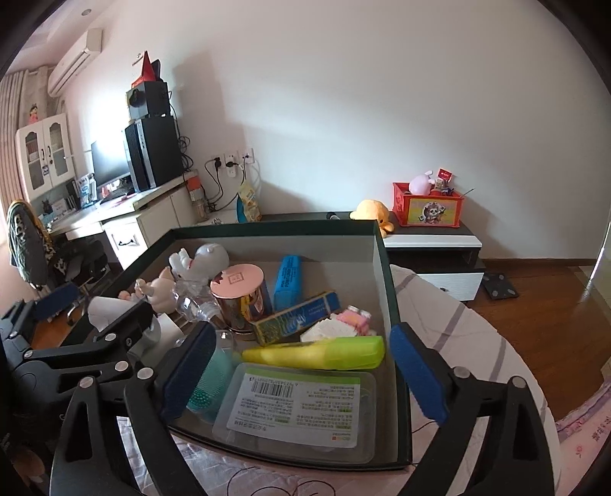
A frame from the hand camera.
Along the viewing direction, how far away is the spot at pixel x=186, y=156?
Answer:
115.9cm
What's the range from the camera to the spot at pixel x=221, y=237?
Answer:
28.9cm
The spot at pixel x=325, y=157 to the spot at pixel x=329, y=450, how far?
Answer:
118.8cm
